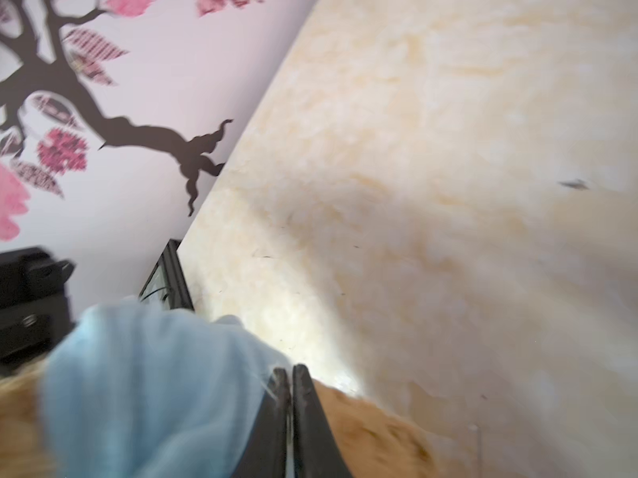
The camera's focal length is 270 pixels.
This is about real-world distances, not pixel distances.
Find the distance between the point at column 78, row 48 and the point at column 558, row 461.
746 mm
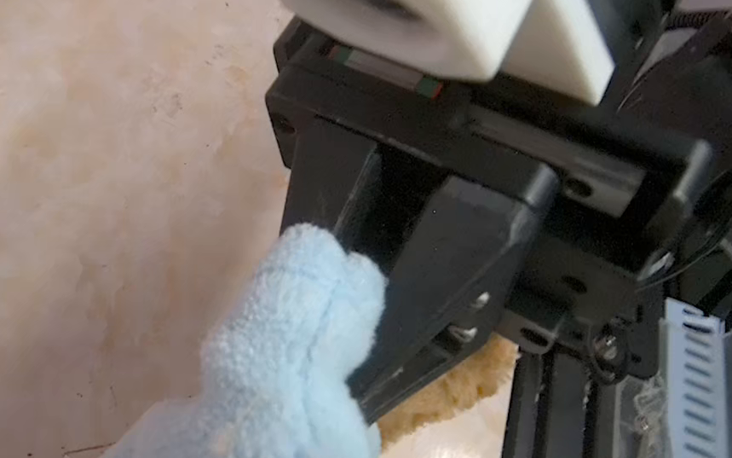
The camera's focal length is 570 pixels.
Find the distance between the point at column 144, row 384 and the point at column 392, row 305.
243 mm
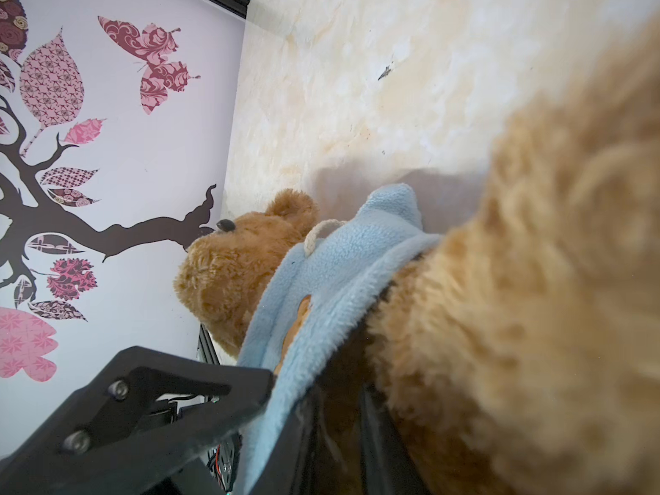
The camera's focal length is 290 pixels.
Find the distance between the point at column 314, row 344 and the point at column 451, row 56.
170 mm
